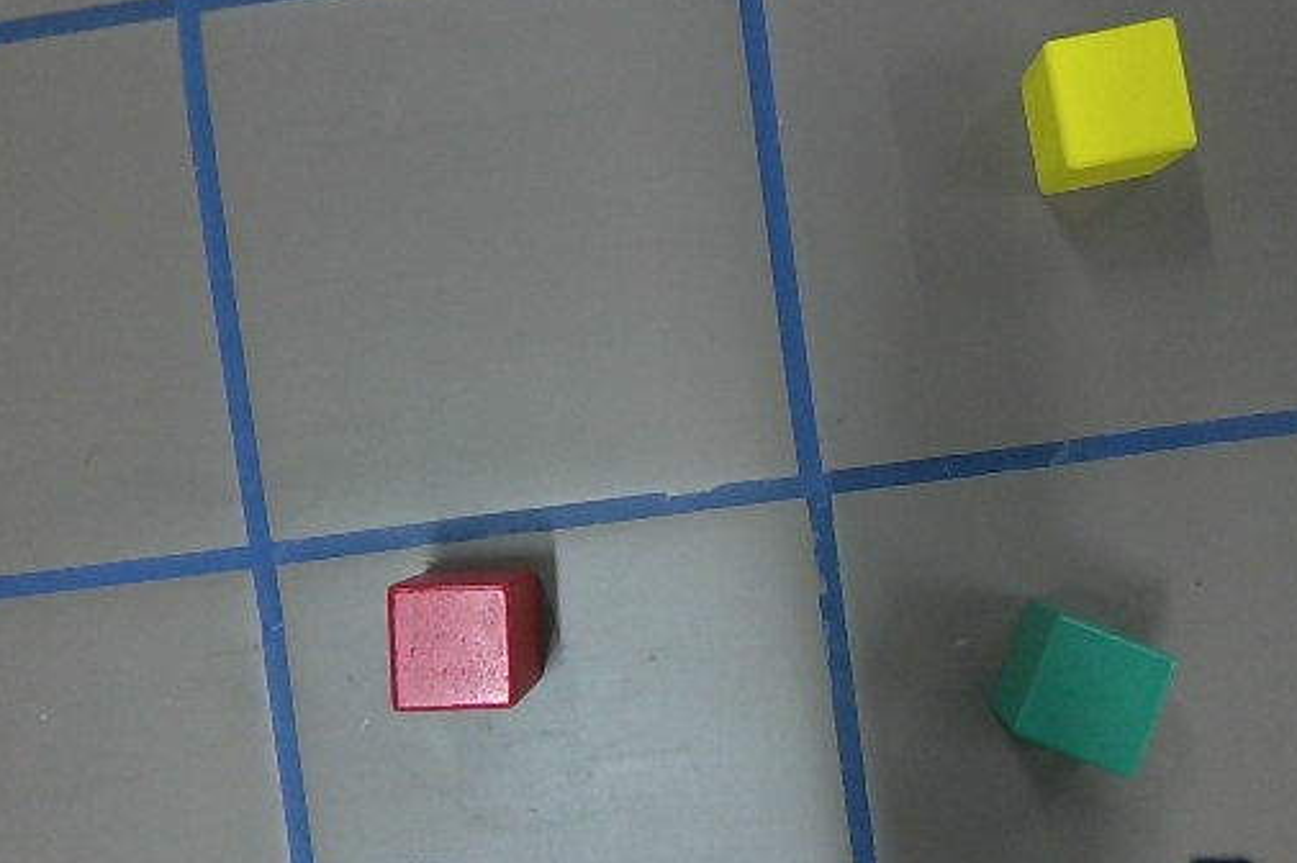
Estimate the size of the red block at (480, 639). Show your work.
Actual span: about 6.3 cm
Edges: (392, 643), (543, 637)
Span in pixels = sqrt((543 - 392)^2 + (643 - 637)^2) = 151 px
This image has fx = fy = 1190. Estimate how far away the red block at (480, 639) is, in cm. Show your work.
Distance = focal length * actual span / span in pixels = 1190 * 6.3 / 151 = 49.6 cm
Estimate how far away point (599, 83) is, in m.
0.50
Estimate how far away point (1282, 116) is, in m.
0.49
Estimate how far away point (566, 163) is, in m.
0.50
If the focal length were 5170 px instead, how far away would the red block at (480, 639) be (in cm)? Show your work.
Distance = focal length * actual span / span in pixels = 5170 * 6.3 / 151 = 215.7 cm
